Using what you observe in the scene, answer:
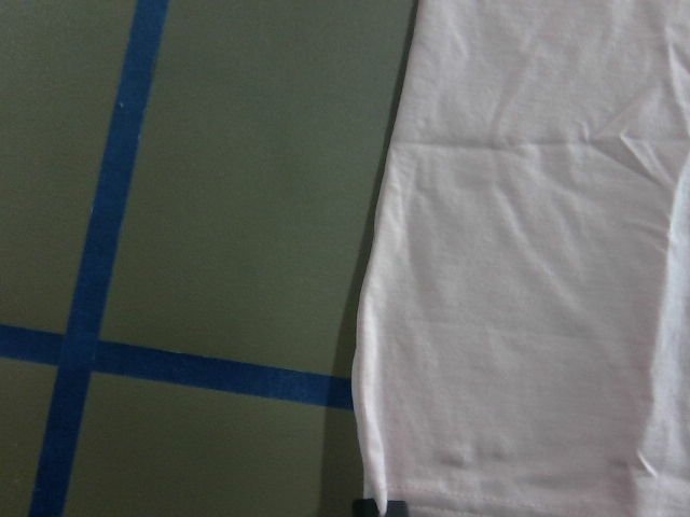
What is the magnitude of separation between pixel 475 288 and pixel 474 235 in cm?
1.9

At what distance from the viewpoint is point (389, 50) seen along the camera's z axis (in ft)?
0.580

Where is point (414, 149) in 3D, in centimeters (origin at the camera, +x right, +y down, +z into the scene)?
(2.4, -4.0, 17.7)

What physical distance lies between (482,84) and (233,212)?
10.0 centimetres

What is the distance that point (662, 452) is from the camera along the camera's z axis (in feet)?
0.584

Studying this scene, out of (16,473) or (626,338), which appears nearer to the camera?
(16,473)

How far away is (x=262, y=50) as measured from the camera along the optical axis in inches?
6.82

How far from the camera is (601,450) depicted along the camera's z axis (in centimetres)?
17.7

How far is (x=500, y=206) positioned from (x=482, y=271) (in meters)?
0.025

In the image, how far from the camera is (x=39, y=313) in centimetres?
16.3

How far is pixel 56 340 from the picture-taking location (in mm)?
163

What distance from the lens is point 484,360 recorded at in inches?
6.90

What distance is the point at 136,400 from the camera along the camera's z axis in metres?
0.163

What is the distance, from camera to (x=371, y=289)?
173 mm

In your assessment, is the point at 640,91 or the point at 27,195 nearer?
the point at 27,195

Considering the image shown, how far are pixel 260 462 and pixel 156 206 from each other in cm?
9.2

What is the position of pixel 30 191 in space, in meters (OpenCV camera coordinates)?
(-0.103, -0.023, 0.164)

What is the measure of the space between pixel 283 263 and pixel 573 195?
0.107 meters

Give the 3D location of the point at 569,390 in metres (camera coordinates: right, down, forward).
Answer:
(0.080, 0.046, 0.178)

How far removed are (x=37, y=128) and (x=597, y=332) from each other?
20.5cm
